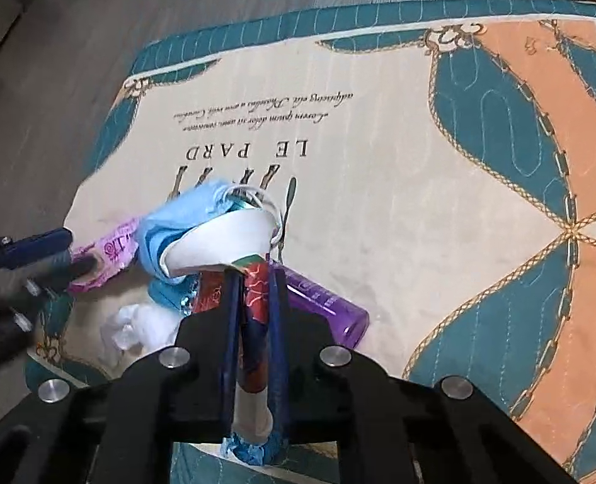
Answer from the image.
the spot at (x=392, y=185) or the spot at (x=567, y=328) farther away ... the spot at (x=392, y=185)
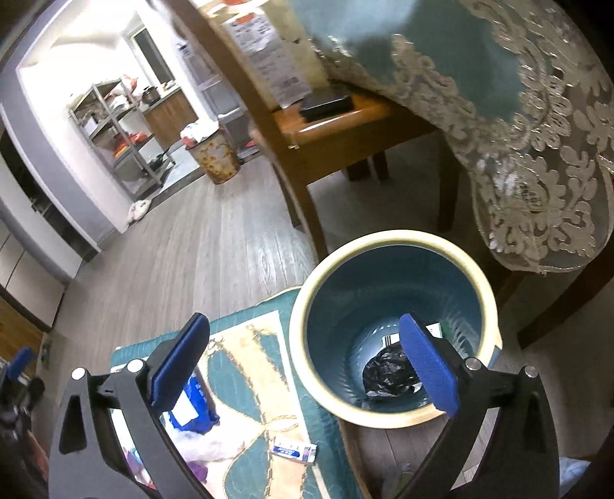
the spot at (x=271, y=253) or the spot at (x=491, y=350) farther away ... the spot at (x=271, y=253)
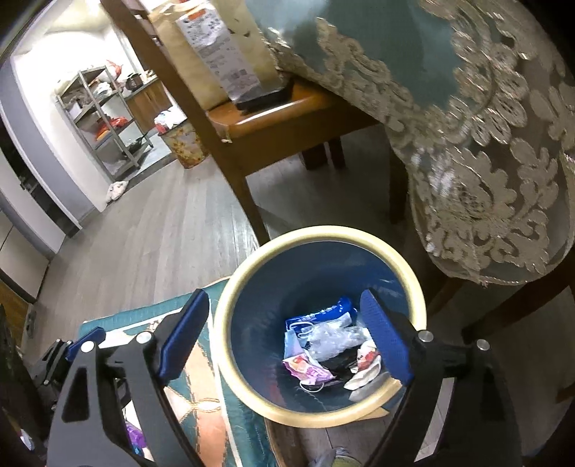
the spot at (x=347, y=125) or the spot at (x=344, y=70) farther away ... the spot at (x=347, y=125)
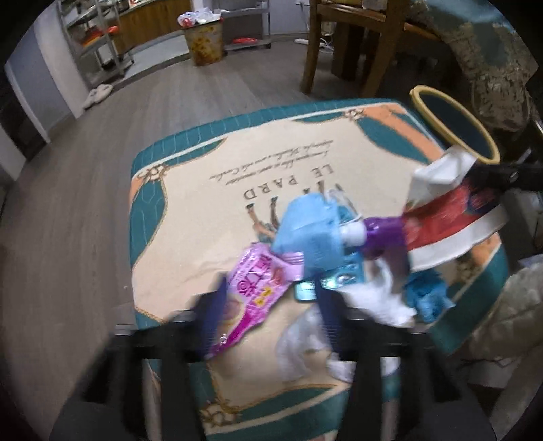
the spot at (x=234, y=202) or the spot at (x=168, y=62) farther away ... the spot at (x=168, y=62)
